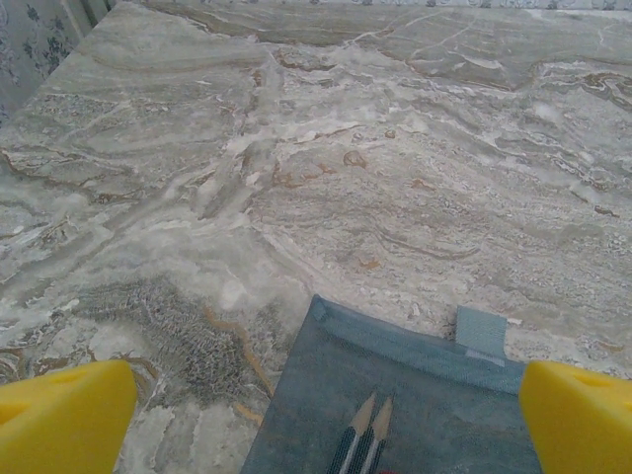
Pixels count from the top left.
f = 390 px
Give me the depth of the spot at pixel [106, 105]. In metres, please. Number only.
0.272

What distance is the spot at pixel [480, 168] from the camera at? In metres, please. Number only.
0.228

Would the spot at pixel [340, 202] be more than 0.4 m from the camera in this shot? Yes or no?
no

